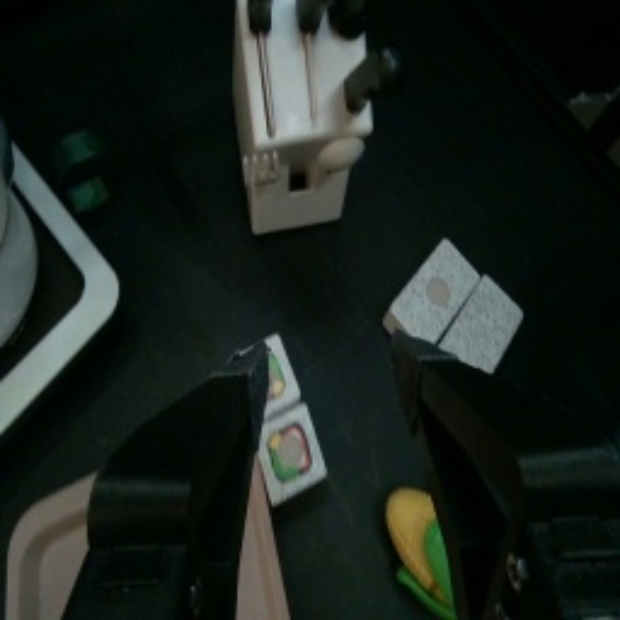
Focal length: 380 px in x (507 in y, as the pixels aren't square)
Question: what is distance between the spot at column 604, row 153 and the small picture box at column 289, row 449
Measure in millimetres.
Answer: ~368 mm

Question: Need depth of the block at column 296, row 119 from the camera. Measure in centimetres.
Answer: It's roughly 22.3 cm from the lens.

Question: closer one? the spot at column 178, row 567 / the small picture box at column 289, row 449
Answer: The spot at column 178, row 567.

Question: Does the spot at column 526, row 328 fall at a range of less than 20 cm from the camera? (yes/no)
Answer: No.

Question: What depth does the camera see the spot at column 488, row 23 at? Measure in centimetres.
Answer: The spot at column 488, row 23 sits about 40.8 cm away.

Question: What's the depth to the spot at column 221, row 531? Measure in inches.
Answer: Its depth is about 4.1 in.

